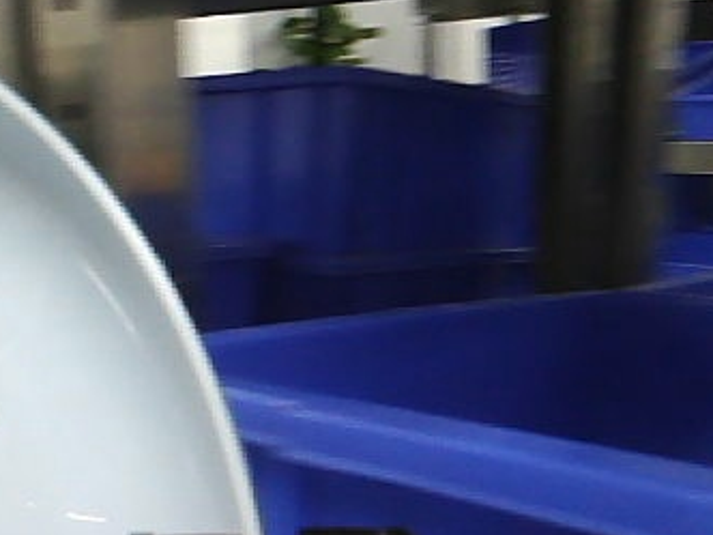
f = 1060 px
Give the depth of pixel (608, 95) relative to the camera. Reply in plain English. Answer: The estimated depth of pixel (608, 95) from the camera is 95.9 centimeters.
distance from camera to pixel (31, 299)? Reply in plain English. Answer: Measured from the camera, pixel (31, 299) is 16.8 centimeters away.
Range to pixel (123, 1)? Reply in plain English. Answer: Measured from the camera, pixel (123, 1) is 50.7 centimeters away.
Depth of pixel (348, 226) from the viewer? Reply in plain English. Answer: Relative to the camera, pixel (348, 226) sits at a depth of 90.1 centimeters.
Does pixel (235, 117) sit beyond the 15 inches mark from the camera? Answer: yes
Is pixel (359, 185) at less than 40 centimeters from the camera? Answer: no
